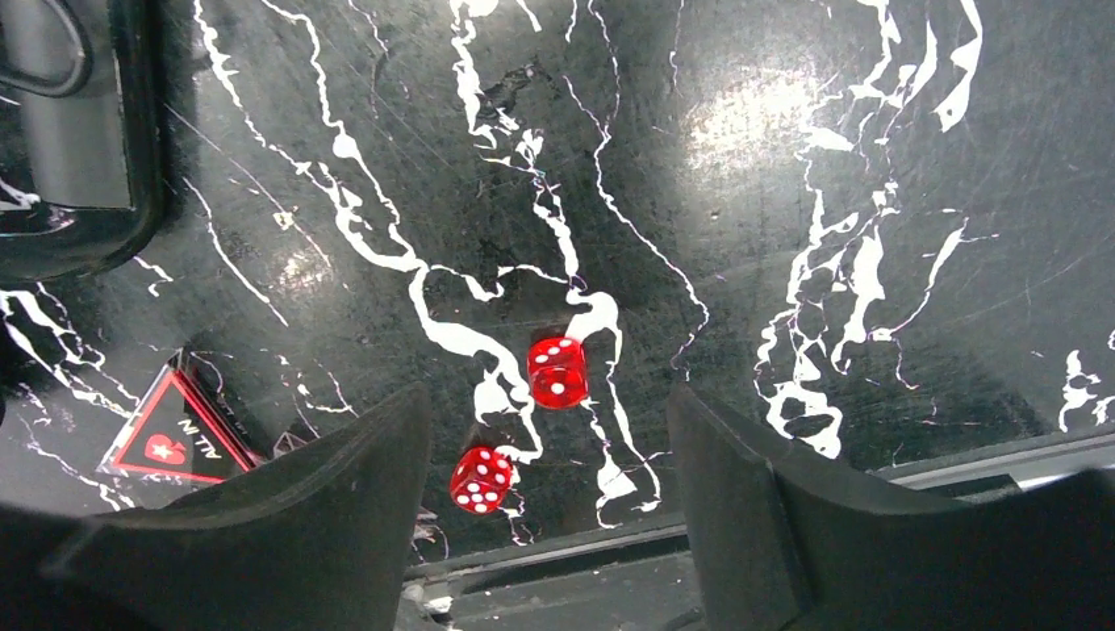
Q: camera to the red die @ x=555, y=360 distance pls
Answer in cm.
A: 18.4
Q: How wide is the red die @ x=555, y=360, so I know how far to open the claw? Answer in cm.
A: 1.9
